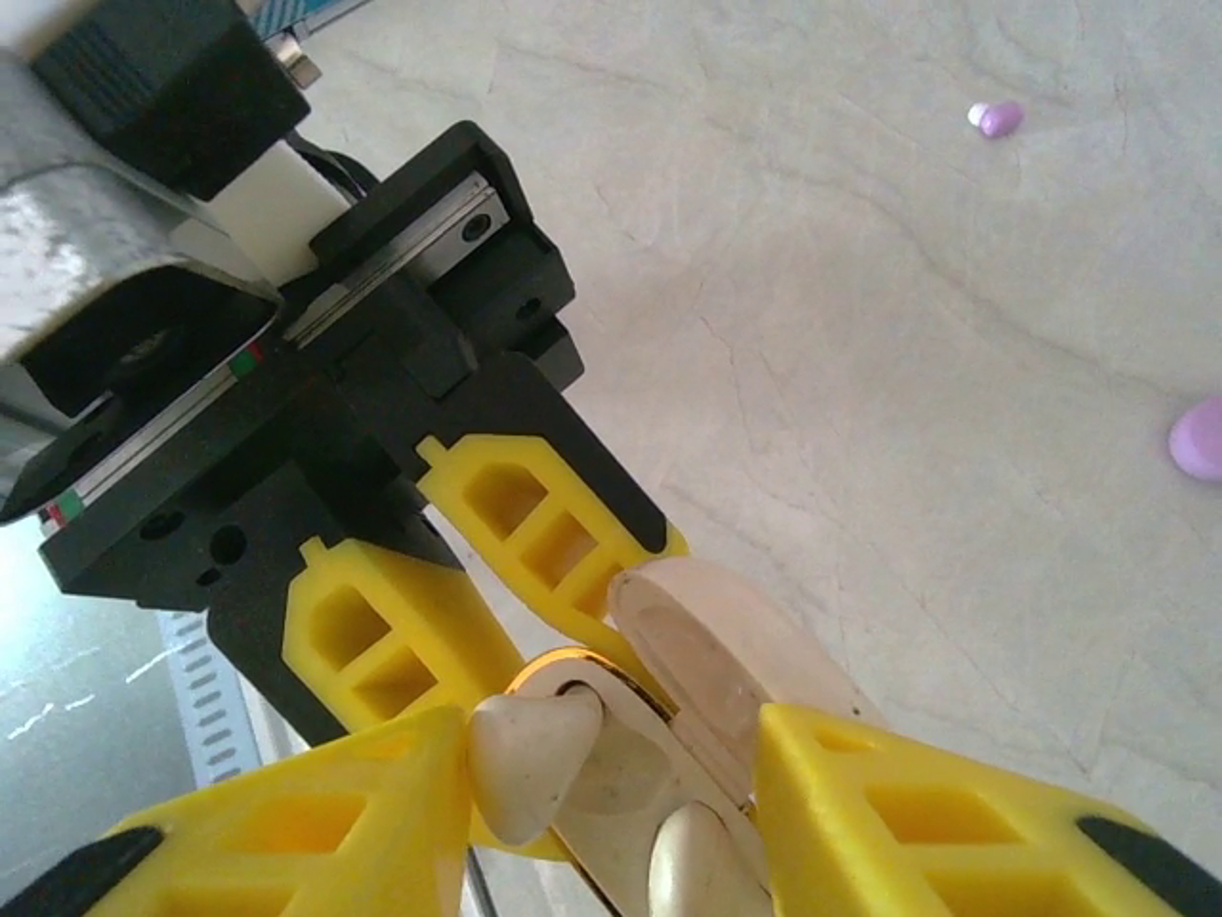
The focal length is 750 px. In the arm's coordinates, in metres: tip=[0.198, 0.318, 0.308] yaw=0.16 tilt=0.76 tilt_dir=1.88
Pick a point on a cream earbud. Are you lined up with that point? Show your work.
Cream earbud: pixel (541, 755)
Spot straight below the gripper: (625, 737)
Error right in the picture ≈ -0.008 m
Error up in the picture ≈ -0.001 m
Picture right, in the arm's axes = (cos(yaw), sin(yaw)) = (cos(0.16), sin(0.16)) = (0.987, 0.159)
Picture up, in the arm's axes = (-sin(yaw), cos(yaw)) = (-0.159, 0.987)
Move = error right · picture right + error up · picture up = -0.008 · (0.987, 0.159) + (-0.001) · (-0.159, 0.987) = (-0.008, -0.002) m
Goal = tip + move = (0.198, 0.318) + (-0.008, -0.002) = (0.190, 0.316) m
Length of the move = √((-0.008)² + (-0.002)²) = 0.008 m
Lined up (within 0.02 m)? 0.008 < 0.02, so yes
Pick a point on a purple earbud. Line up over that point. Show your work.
Purple earbud: pixel (993, 115)
Spot straight below the gripper: (625, 737)
Error right in the picture ≈ 0.179 m
Error up in the picture ≈ 0.307 m
Picture right, in the arm's axes = (cos(yaw), sin(yaw)) = (cos(0.16), sin(0.16)) = (0.987, 0.159)
Picture up, in the arm's axes = (-sin(yaw), cos(yaw)) = (-0.159, 0.987)
Move = error right · picture right + error up · picture up = 0.179 · (0.987, 0.159) + 0.307 · (-0.159, 0.987) = (0.128, 0.331) m
Goal = tip + move = (0.198, 0.318) + (0.128, 0.331) = (0.326, 0.649) m
Length of the move = √(0.128² + 0.331²) = 0.355 m
Lined up to begin with (within 0.02 m)? 0.355 ≥ 0.02, so no
